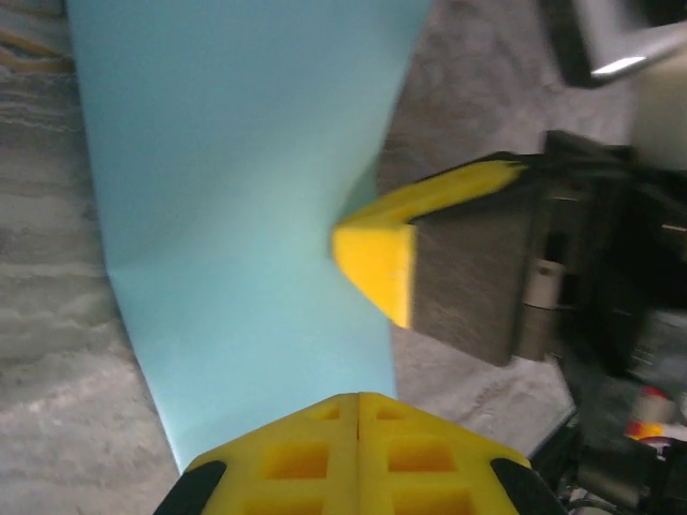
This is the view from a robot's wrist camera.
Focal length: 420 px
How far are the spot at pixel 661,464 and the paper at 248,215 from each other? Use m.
0.411
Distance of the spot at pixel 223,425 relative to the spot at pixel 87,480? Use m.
0.039
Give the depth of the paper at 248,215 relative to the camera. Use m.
0.129
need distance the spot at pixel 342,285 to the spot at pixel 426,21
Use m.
0.110
